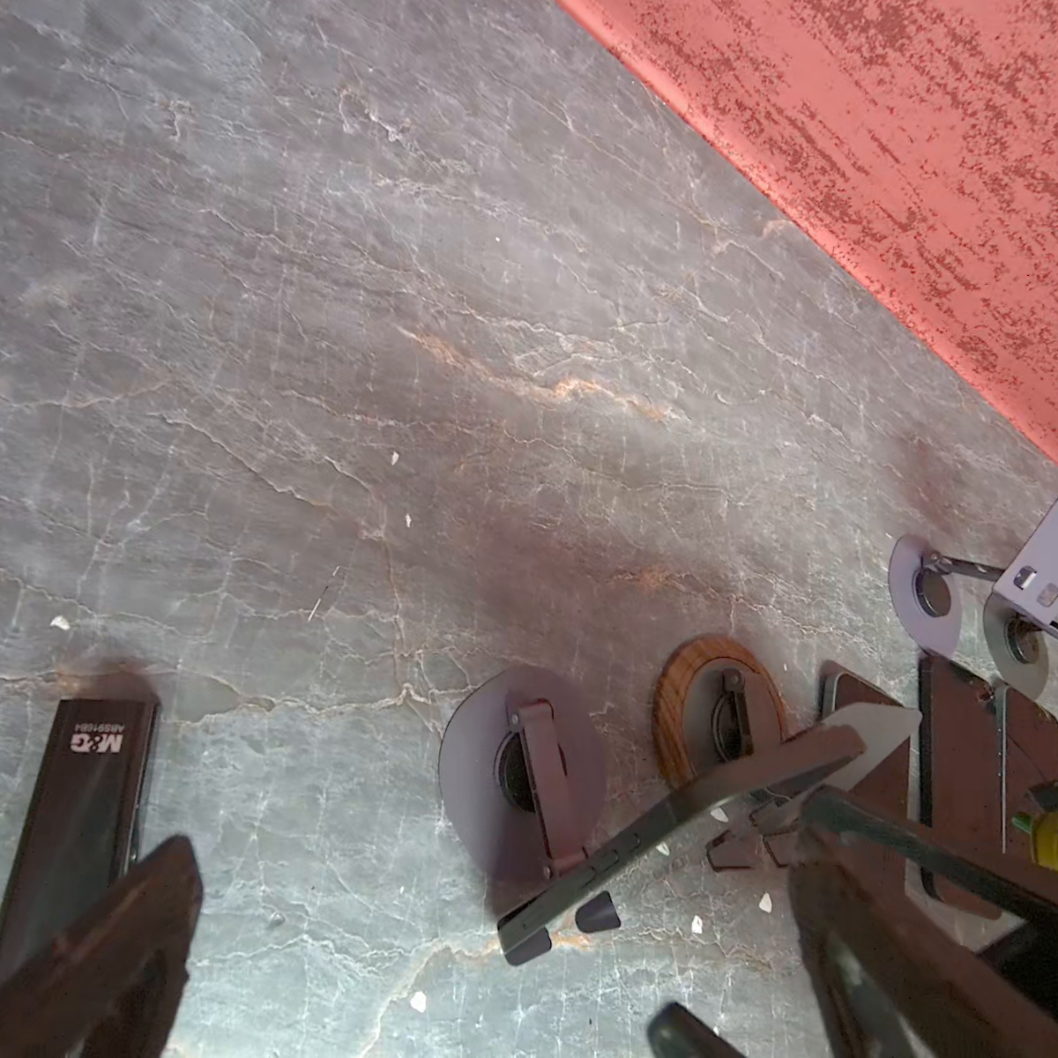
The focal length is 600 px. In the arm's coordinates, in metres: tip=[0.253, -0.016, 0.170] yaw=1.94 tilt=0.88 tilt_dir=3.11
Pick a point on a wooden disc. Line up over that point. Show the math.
Wooden disc: at (710, 648)
Where the gripper would land: (310, 793)
Gap right in the picture: about 0.208 m
Gap up in the picture: about 0.062 m
Picture right, in the arm's axes = (cos(yaw), sin(yaw)) = (cos(1.94), sin(1.94)) = (-0.361, 0.933)
Picture up, in the arm's axes = (-sin(yaw), cos(yaw)) = (-0.933, -0.361)
Move = gap right * picture right + gap up * picture up = 0.208 * (-0.361, 0.933) + 0.062 * (-0.933, -0.361) = (-0.133, 0.172) m
New position = tip + move = (0.253, -0.016) + (-0.133, 0.172) = (0.120, 0.156) m
Length of the move = sqrt((-0.133)^2 + 0.172^2) = 0.217 m
Already lined up (within 0.02 m)? 0.217 >= 0.02, so no
